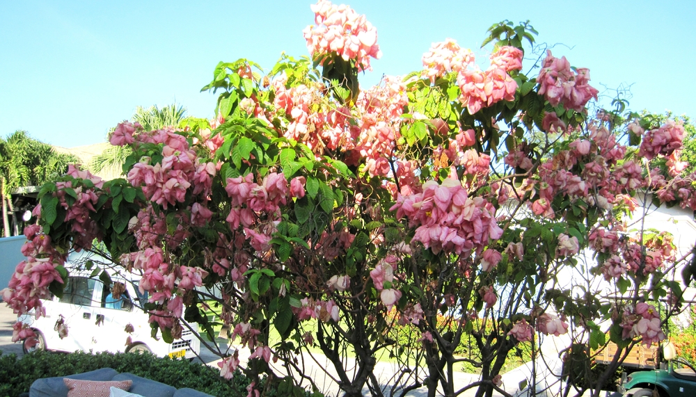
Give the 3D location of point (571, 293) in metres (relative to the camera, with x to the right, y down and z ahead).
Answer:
(1.01, 0.43, 2.48)

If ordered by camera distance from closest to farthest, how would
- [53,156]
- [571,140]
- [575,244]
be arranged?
[575,244], [571,140], [53,156]

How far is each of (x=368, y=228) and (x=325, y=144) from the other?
0.52 meters

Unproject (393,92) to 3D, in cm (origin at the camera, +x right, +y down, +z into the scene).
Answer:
(23, -54, 281)

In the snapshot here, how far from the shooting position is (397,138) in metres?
2.73

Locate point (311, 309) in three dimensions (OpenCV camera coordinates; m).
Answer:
(-0.15, 0.46, 2.27)

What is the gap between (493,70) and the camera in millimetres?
2293

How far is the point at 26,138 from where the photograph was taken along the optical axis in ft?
73.4

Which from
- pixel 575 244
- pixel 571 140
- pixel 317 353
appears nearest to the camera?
pixel 575 244

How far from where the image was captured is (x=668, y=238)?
9.95ft

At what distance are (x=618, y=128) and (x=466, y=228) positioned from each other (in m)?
1.52

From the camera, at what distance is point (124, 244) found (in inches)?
90.3

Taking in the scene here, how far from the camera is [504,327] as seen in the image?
2693 mm

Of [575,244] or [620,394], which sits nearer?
[575,244]

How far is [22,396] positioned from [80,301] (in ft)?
15.9

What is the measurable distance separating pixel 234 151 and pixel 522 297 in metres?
1.68

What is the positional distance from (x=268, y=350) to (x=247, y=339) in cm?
10

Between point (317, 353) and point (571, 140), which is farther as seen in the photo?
point (317, 353)

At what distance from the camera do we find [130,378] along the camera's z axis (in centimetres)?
465

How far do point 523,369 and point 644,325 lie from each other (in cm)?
640

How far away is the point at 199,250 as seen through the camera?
8.26 feet

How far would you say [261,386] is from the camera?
290 cm
